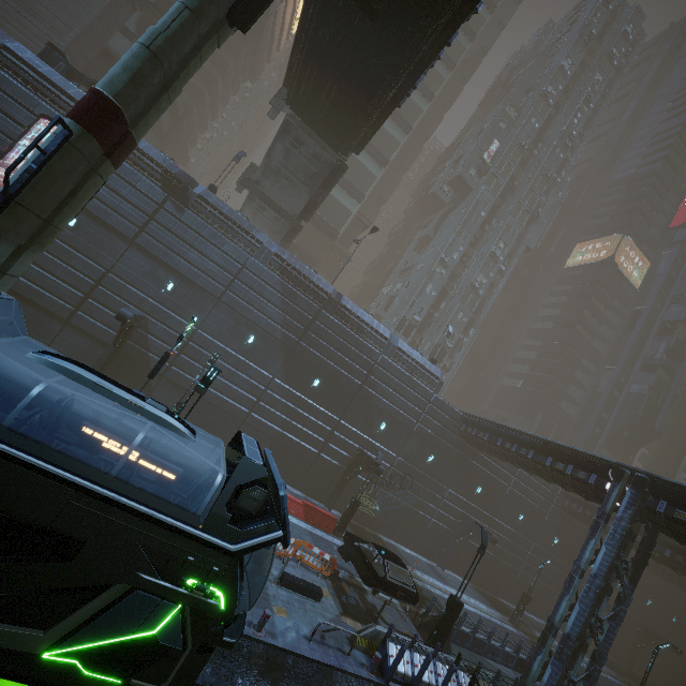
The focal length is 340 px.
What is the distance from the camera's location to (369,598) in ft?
52.9

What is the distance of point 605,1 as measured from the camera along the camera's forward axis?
53.2 metres

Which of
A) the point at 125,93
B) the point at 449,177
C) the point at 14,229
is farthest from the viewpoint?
the point at 449,177

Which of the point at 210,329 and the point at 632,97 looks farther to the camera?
the point at 632,97

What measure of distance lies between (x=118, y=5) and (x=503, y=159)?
45960 millimetres

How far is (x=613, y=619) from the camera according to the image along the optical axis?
1700 cm

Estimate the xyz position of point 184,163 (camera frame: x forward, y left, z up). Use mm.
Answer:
(55750, 25697, 29182)

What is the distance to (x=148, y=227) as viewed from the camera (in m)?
21.2

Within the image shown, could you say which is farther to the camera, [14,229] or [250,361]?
[250,361]

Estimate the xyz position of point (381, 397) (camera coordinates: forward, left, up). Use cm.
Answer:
(2706, -300, -427)

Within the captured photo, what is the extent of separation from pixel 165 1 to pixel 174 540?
47828 millimetres

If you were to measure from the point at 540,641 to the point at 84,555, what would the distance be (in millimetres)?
20710

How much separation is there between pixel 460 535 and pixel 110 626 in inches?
1145

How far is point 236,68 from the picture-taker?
52.7m

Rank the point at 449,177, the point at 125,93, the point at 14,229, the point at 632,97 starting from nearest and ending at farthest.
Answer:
the point at 14,229, the point at 125,93, the point at 449,177, the point at 632,97

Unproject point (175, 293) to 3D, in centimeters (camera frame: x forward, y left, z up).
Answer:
(2203, 1077, 320)

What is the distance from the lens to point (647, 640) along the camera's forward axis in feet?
124

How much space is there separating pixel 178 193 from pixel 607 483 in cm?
3028

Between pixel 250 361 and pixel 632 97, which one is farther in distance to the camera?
pixel 632 97

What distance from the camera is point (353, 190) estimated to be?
4331 centimetres

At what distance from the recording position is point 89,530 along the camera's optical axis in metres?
5.80

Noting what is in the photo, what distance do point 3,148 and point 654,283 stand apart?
8215 cm

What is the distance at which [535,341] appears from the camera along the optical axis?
198 feet
